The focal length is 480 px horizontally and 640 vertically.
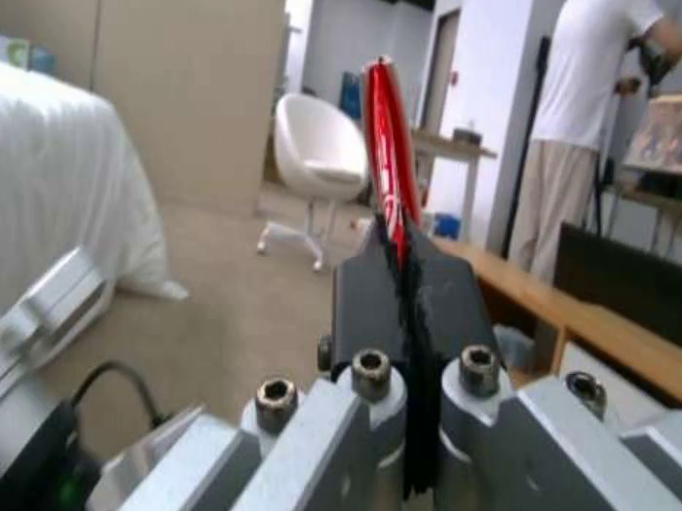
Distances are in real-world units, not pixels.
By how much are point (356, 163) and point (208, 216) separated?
1.16m

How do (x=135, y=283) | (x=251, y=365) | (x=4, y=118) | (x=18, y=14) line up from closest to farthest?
(x=4, y=118) < (x=251, y=365) < (x=135, y=283) < (x=18, y=14)

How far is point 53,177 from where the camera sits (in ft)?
3.90

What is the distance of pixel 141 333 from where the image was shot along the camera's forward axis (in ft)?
5.12

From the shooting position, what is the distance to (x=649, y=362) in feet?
3.54

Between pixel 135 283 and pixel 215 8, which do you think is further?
pixel 215 8

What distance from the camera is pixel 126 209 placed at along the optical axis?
176.9 cm

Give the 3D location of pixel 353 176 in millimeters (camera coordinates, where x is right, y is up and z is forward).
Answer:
(74, 355, 2852)

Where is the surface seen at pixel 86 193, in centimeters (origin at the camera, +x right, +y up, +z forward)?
(-76.6, 14.1, 143.8)

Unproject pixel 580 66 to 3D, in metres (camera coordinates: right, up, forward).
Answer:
(1.066, 0.632, 2.078)

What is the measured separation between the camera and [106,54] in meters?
3.25

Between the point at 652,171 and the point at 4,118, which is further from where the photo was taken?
the point at 652,171

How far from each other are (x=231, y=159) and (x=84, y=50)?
1102 millimetres

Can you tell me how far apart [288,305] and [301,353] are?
45.2 cm

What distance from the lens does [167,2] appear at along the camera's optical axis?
3263mm

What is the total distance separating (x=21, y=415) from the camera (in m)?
0.29

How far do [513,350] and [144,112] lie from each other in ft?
9.27

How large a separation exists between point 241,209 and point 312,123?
971 mm

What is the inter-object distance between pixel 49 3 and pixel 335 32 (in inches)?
146.73

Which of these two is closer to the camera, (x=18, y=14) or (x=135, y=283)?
(x=135, y=283)

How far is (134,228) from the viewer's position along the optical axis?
5.893 ft

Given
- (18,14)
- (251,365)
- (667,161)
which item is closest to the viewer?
(251,365)

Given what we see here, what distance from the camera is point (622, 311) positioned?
1485mm
